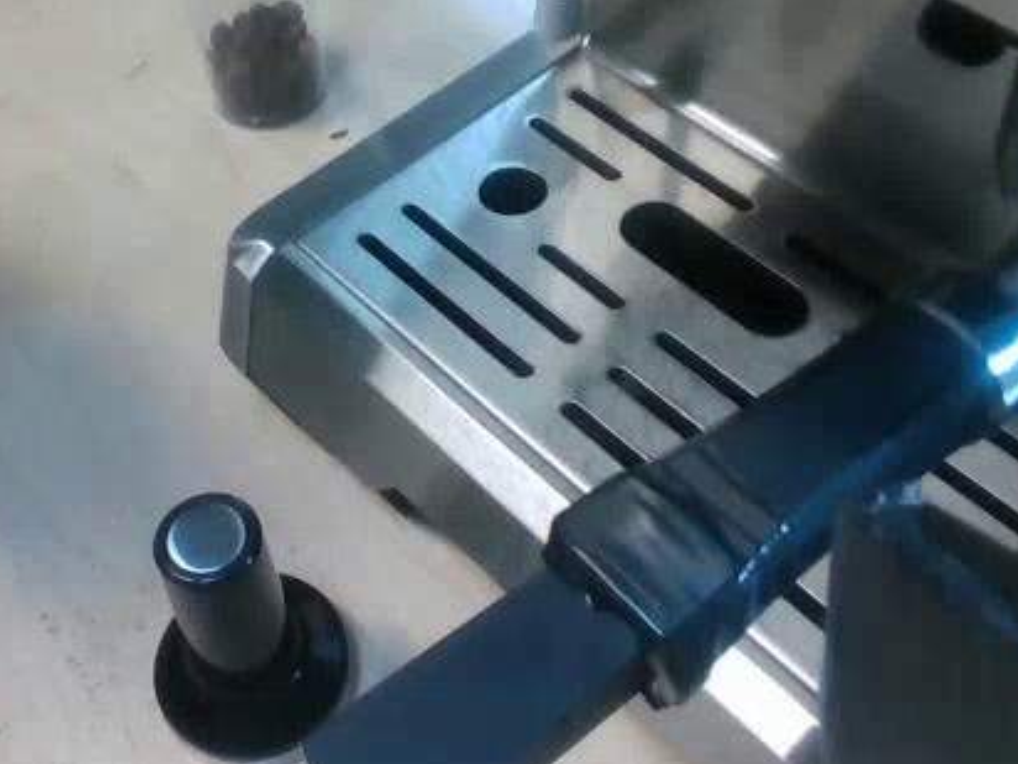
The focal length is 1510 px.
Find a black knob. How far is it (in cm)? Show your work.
Pixel: (255, 651)
Edges: (156, 695), (297, 578)
Span in pixels = √((297 − 156)² + (695 − 578)²) = 183 px
Actual span ≈ 4.5 cm
Depth = focal length × actual span / span in pixels = 1510 × 4.5 / 183 = 37.1 cm
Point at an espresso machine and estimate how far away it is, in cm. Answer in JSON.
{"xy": [814, 75], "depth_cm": 38.0}
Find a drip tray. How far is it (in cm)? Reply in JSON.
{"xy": [534, 285], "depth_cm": 39.0}
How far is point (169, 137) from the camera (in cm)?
52.7
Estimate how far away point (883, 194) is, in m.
0.38
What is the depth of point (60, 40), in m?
0.57
